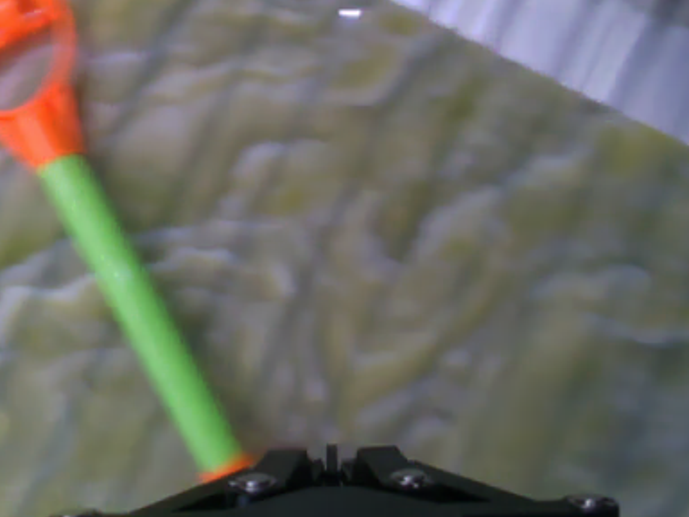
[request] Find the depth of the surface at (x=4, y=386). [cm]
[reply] 40.6 cm
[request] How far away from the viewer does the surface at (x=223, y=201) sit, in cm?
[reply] 41.8 cm
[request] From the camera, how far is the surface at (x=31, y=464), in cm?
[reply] 40.9 cm
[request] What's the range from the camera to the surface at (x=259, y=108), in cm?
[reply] 41.9 cm
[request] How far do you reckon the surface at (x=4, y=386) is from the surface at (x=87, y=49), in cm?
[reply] 17.3 cm
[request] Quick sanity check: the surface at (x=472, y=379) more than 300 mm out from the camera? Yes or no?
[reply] yes
